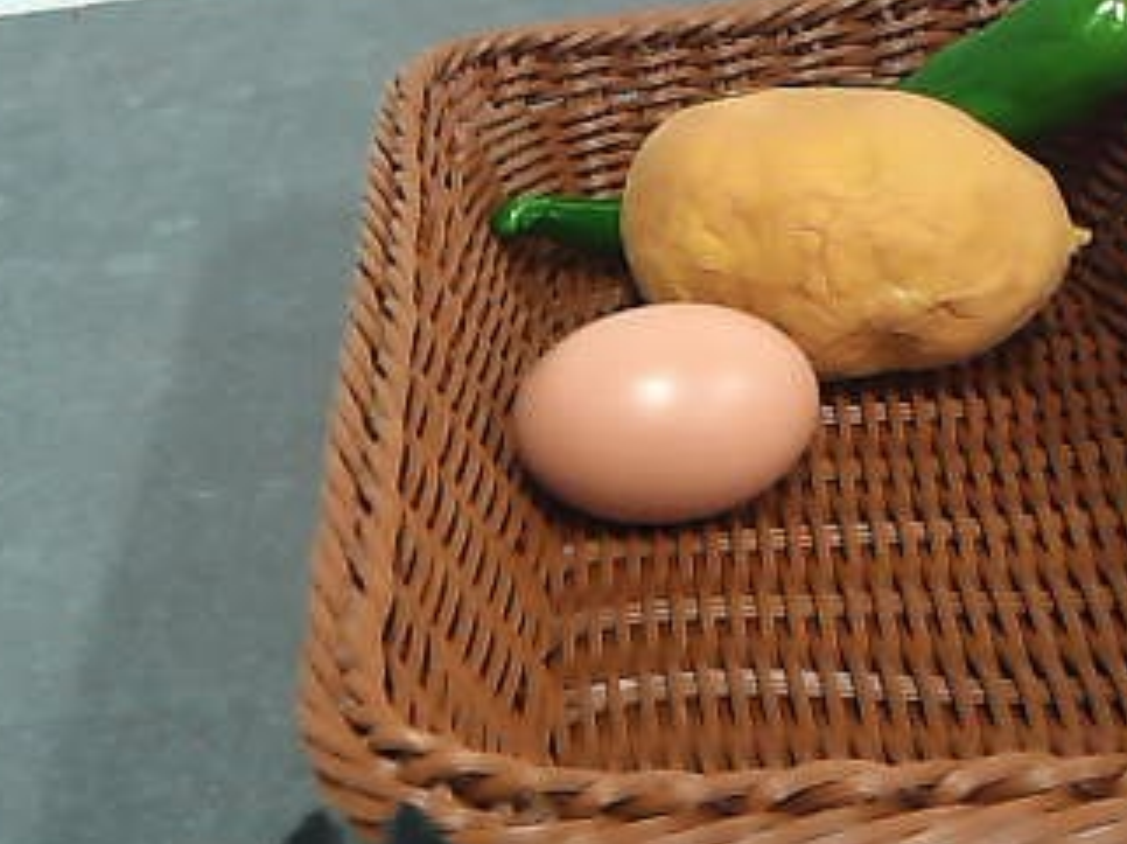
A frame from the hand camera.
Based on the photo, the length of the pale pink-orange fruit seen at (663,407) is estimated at 6.0cm.
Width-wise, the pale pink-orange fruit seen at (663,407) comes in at 4.3cm.
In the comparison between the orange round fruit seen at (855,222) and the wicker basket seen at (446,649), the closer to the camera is the wicker basket.
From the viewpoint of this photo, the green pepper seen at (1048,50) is 36.4cm away.
